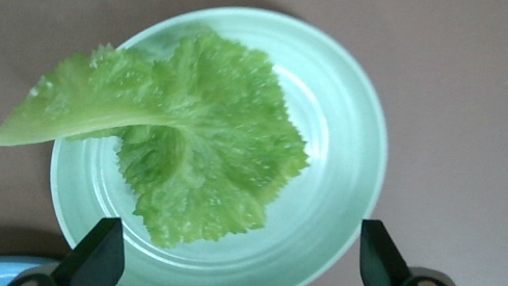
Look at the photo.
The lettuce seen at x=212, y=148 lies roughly 8 centimetres from the fingertips.
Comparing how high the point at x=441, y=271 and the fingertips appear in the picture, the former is lower.
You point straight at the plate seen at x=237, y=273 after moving 1 centimetre to the left and 7 centimetres down.
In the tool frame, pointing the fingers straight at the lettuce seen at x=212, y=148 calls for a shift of 2 centimetres left and 2 centimetres up.
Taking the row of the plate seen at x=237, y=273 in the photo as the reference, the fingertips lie above it.
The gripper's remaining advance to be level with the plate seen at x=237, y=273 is 10 centimetres.
